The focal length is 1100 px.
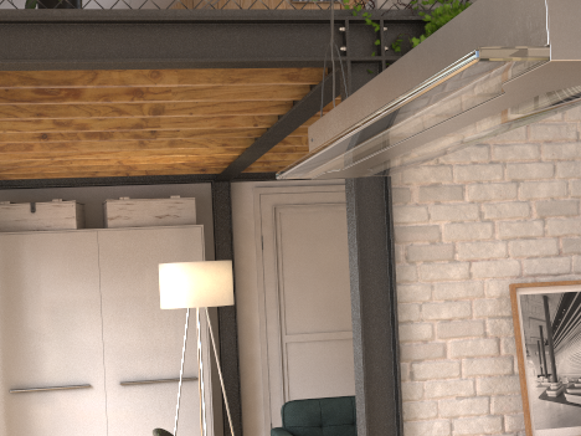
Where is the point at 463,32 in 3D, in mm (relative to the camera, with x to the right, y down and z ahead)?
(224, -238, 1426)

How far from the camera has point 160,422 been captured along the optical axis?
7.88 metres

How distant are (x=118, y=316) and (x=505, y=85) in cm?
679

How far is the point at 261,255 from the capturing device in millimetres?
8633

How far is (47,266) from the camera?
782 cm

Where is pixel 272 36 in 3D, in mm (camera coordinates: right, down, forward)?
(-61, -632, 3891)

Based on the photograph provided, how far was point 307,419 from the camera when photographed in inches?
282

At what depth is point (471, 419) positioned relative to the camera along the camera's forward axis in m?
3.98

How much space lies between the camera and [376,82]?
1.87 meters

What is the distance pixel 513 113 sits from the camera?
1.57 m

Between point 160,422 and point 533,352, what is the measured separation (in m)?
4.44

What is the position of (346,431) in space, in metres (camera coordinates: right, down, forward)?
(0.37, 1.41, 7.19)

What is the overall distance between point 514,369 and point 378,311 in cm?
58

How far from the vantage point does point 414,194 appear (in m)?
3.99

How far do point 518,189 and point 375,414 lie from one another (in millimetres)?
987

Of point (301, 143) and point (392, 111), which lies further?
point (301, 143)

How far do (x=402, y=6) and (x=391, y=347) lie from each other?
4.02 feet

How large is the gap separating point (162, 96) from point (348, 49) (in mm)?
1154

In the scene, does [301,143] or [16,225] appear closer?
[301,143]

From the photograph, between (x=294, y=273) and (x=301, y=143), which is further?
(x=294, y=273)

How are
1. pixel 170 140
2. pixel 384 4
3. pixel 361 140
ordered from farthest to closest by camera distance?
pixel 170 140
pixel 384 4
pixel 361 140

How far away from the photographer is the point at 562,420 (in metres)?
3.91

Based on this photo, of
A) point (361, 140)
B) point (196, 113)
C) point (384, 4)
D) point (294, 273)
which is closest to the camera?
point (361, 140)
